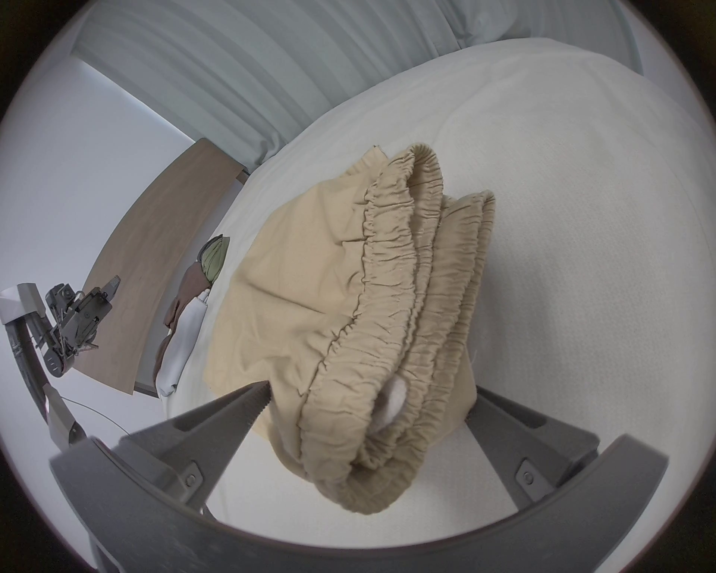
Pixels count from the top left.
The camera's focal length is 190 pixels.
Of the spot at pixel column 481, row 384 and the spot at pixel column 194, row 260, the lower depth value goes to the spot at pixel column 481, row 384.
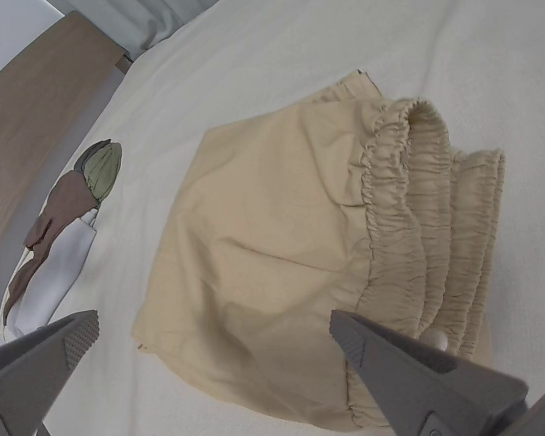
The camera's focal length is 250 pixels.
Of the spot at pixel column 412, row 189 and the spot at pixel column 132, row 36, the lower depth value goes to the spot at pixel column 412, row 189.
